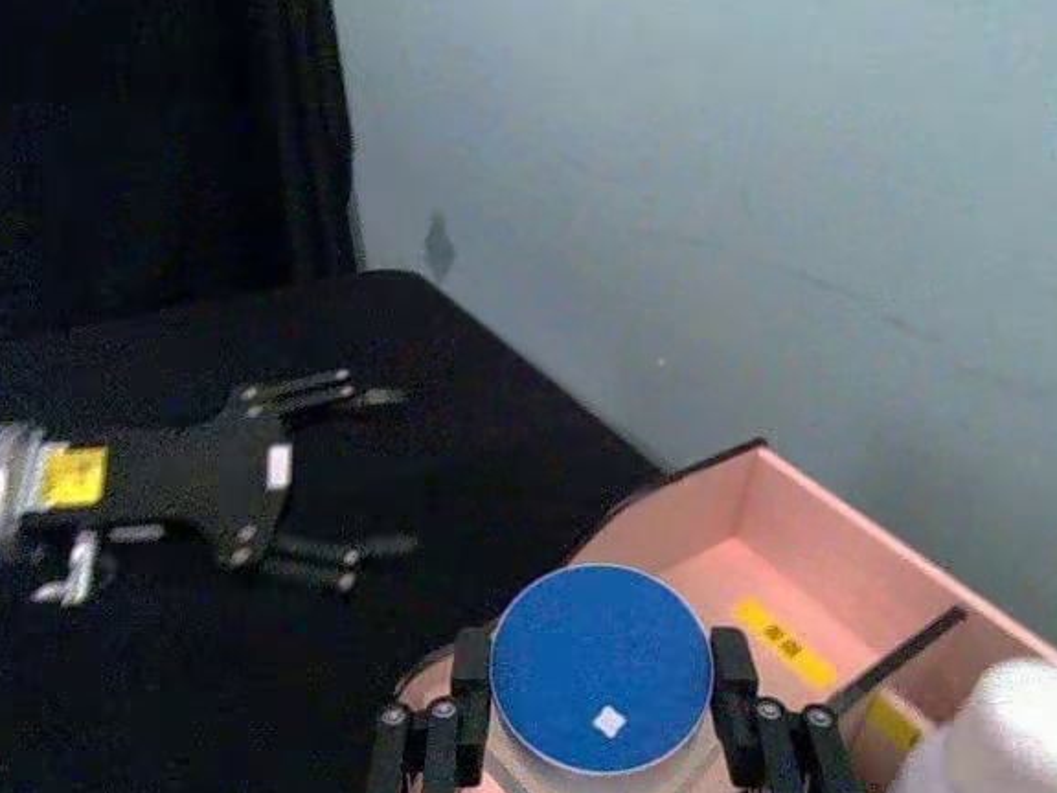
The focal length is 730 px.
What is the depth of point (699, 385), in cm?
49.2
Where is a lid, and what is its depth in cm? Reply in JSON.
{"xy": [591, 674], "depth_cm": 15.2}
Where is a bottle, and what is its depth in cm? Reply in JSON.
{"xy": [1022, 784], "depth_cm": 15.6}
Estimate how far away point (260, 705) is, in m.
0.363
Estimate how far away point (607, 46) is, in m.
0.460
